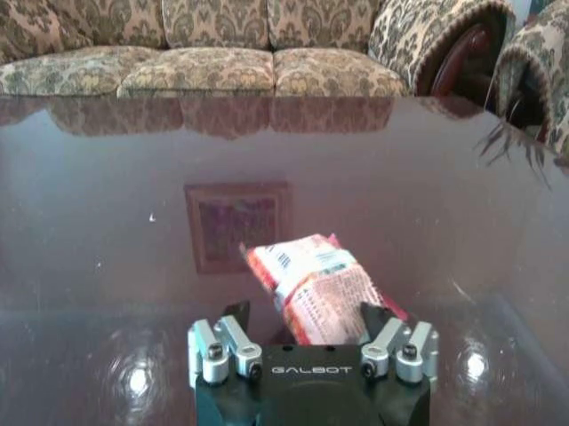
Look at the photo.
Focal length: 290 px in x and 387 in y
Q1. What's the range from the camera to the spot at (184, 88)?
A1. ~39.5 in.

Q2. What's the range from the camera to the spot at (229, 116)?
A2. ~24.2 in.

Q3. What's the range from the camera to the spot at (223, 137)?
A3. ~21.2 in.

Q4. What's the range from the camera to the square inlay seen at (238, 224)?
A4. ~14.0 in.

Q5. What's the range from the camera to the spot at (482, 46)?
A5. ~41.6 in.

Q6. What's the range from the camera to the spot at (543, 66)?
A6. ~33.6 in.

